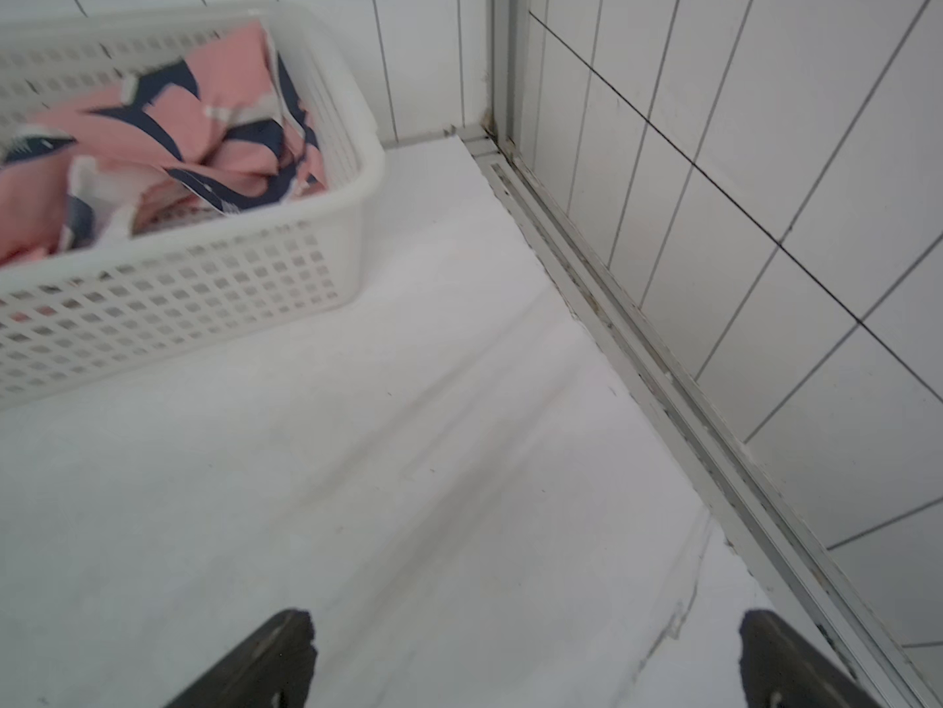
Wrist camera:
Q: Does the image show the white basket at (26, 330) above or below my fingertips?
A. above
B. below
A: A
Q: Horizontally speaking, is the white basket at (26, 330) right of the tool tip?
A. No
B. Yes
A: A
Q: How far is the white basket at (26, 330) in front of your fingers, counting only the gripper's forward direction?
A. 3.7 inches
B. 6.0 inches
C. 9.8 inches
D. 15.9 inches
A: B
